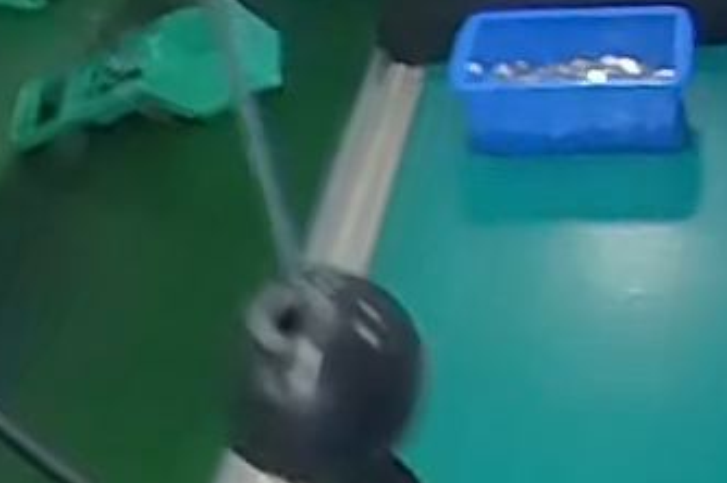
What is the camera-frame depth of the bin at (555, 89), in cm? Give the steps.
Edges: (448, 78), (691, 72)
True size across the line of sight ≈ 15.9 cm
Apparent size = sqrt((691 - 448)^2 + (78 - 72)^2) = 243 px
Focal length ≈ 1340 px
Distance = focal length * true size / apparent size = 1340 * 15.9 / 243 = 87.7 cm
